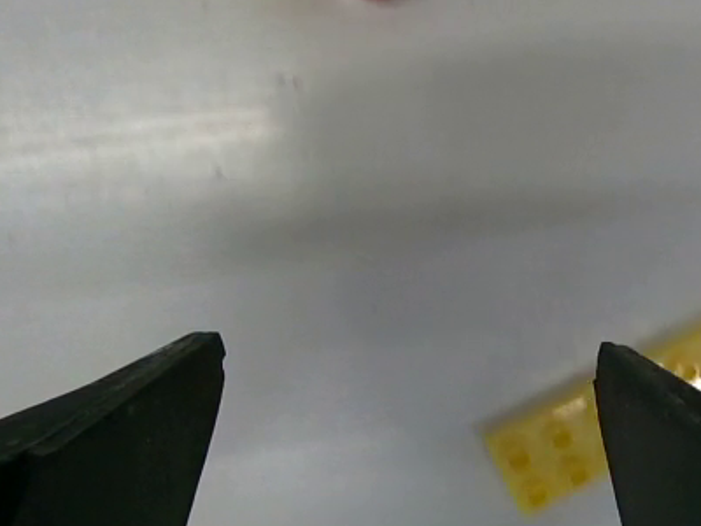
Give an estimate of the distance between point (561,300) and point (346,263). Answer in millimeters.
74 millimeters

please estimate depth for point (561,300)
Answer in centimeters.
22.7 centimeters

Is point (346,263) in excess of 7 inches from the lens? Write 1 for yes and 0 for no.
1

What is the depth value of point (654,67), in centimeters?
21.4 centimeters

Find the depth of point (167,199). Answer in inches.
8.6 inches

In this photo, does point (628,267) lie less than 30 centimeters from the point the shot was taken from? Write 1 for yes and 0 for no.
1

